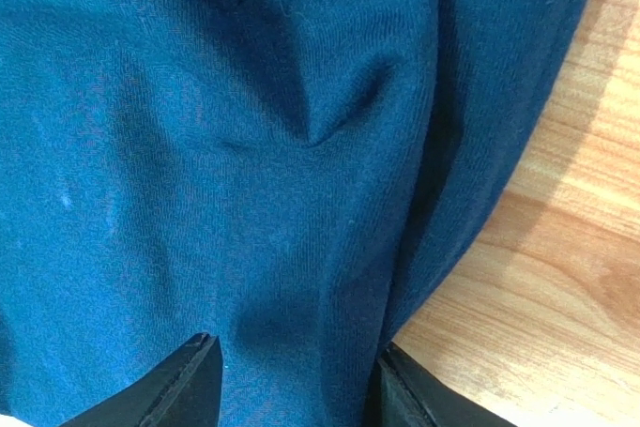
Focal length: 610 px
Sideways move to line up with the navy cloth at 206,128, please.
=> left 20 millimeters
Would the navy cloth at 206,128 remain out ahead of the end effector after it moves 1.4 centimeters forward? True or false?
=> true
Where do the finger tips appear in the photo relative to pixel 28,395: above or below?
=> above
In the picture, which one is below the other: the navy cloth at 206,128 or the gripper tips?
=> the gripper tips
